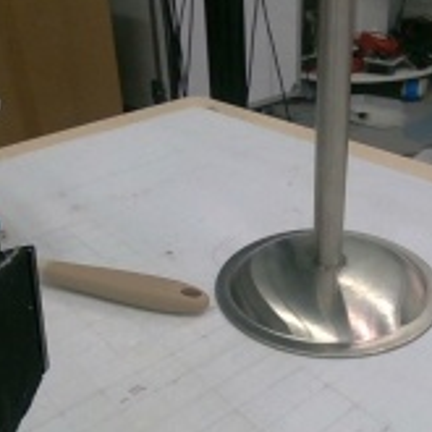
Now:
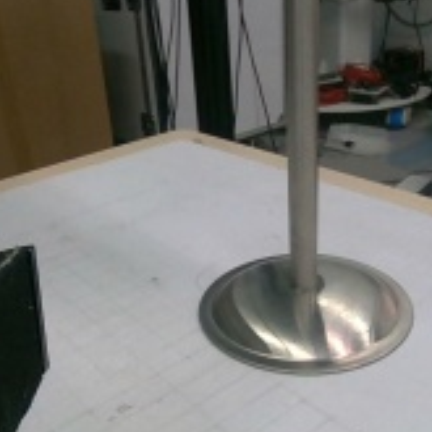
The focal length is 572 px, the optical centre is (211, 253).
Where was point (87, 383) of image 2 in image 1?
[99, 361]
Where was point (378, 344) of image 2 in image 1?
[405, 327]
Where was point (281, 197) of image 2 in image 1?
[300, 169]
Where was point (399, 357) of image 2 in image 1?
[428, 341]
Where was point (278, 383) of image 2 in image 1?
[301, 366]
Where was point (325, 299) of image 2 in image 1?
[350, 278]
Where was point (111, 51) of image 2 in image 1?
[121, 14]
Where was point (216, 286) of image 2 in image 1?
[233, 262]
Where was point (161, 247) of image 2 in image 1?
[175, 219]
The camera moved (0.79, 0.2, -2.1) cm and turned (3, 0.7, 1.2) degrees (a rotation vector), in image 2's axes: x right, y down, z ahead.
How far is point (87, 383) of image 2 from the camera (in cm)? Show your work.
In image 1: (99, 361)
Lens distortion: small
Corrected for the turn = (99, 361) rotated by (-3, -0.7, -1.2) degrees = (93, 395)
Disparity in y = 395 - 383 = 12 px
Pixels from centre = 395 - 253 = 142 px
Depth = (focal length · move down - pixels from centre · move ahead) / disparity = (572 · 0.2 - 142 · (-2.1)) / 12 = (114.4 - (-298.2)) / 12 = 412.6 / 12 = 34.4 cm
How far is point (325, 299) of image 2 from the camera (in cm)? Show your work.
In image 1: (350, 278)
Lens distortion: small
Corrected for the turn = (350, 278) rotated by (-3, -0.7, -1.2) degrees = (344, 305)
Disparity in x = 344 - 325 = 19 px
Pixels from centre = 344 - 211 = 133 px
Depth = (focal length · move right - pixels from centre · move ahead) / disparity = (572 · 0.79 - 133 · (-2.1)) / 19 = (451.88 - (-279.3)) / 19 = 731.18 / 19 = 38.5 cm
